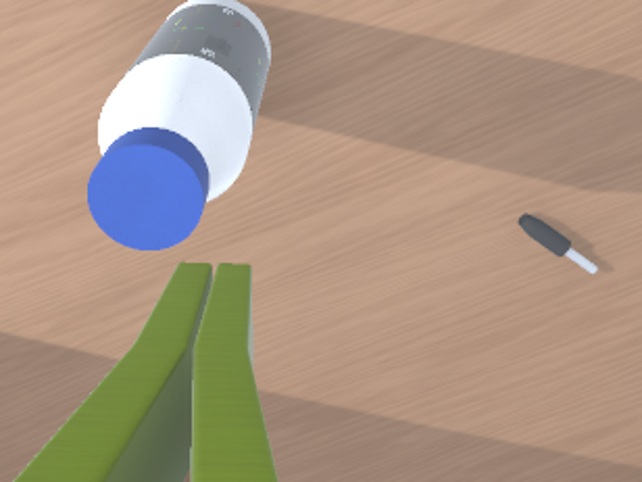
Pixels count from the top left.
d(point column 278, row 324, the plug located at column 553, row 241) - 12.7 centimetres
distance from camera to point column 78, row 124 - 38.7 centimetres
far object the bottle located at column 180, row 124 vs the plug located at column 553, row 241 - the plug
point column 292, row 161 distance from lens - 39.3 centimetres
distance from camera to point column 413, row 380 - 44.1 centimetres
